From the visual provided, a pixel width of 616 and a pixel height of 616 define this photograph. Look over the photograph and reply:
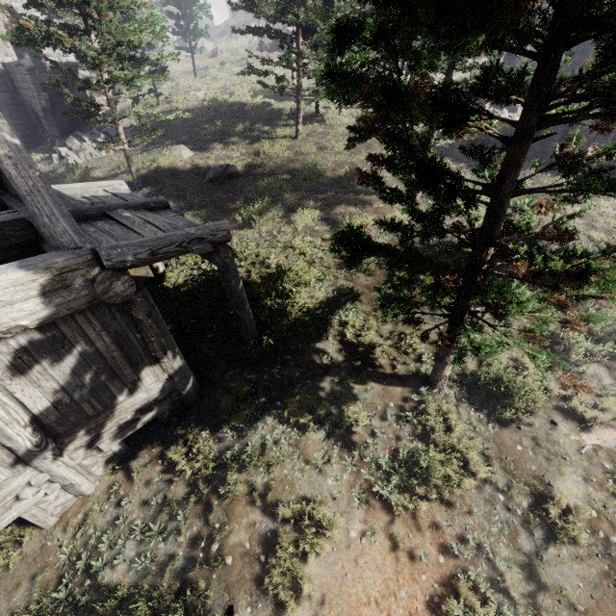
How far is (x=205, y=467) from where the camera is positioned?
6.11 meters

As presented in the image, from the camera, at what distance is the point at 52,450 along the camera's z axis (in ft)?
16.9

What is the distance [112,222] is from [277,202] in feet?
27.3

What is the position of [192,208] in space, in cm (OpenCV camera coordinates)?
(-534, -459, 1419)

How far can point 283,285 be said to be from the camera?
967 cm

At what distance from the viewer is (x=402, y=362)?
26.2 feet

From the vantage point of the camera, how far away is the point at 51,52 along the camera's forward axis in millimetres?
23531

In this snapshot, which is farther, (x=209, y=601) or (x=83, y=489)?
(x=83, y=489)

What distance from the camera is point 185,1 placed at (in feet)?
103

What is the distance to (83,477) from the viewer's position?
5758mm

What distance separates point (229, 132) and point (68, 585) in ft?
75.4

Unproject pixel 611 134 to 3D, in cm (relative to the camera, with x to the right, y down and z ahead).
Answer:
(1941, -1110, 1969)

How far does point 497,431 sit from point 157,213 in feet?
29.2

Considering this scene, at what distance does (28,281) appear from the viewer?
164 inches

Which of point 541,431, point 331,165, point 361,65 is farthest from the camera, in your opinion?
point 331,165

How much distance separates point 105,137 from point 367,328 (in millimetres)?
22188

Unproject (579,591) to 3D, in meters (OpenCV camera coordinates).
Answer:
(4.26, 4.44, 4.82)

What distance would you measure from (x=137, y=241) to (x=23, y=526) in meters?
5.69

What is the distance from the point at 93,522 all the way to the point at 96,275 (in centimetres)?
460

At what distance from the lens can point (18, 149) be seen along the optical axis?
5094 millimetres

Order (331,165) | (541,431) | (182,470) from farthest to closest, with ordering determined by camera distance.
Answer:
(331,165) → (541,431) → (182,470)

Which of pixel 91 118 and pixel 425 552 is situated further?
pixel 91 118

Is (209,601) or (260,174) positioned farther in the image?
(260,174)
